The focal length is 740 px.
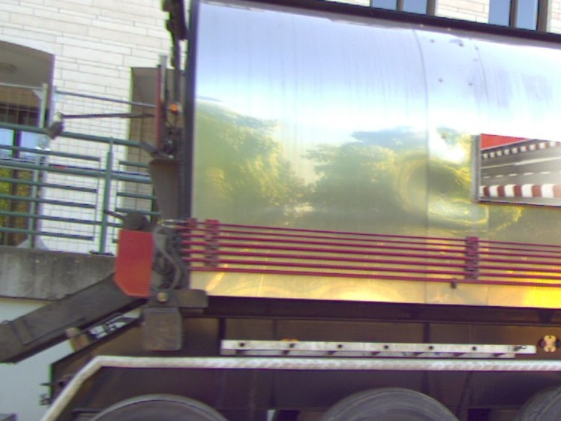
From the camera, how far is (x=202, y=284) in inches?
168

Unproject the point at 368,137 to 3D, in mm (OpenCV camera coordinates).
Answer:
(527, -417, 4454)

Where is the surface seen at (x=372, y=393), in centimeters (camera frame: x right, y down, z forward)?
(51, 99, 408)

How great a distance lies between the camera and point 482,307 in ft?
16.2

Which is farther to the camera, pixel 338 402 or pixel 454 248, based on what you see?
pixel 454 248

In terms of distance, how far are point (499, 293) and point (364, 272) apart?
0.89 meters

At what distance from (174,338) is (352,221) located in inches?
47.3

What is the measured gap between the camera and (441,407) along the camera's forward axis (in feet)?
13.4

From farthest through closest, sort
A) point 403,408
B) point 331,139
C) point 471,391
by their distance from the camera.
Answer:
point 471,391, point 331,139, point 403,408

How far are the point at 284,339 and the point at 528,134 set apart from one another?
6.40 ft

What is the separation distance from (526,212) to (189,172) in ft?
6.73

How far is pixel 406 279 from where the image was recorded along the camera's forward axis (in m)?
4.36

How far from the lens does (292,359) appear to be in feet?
13.2

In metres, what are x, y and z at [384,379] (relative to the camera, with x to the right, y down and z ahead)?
(0.65, 1.02, 4.59)

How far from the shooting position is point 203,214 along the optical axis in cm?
432

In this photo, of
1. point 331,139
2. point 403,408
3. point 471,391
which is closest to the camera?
point 403,408

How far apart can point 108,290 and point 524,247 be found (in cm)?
261

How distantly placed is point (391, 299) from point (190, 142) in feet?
4.74

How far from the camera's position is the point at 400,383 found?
4191 millimetres

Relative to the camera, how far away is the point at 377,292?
4.36m

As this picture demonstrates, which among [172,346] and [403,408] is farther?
[172,346]

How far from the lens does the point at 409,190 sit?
4.48m

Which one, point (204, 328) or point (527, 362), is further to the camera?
point (204, 328)
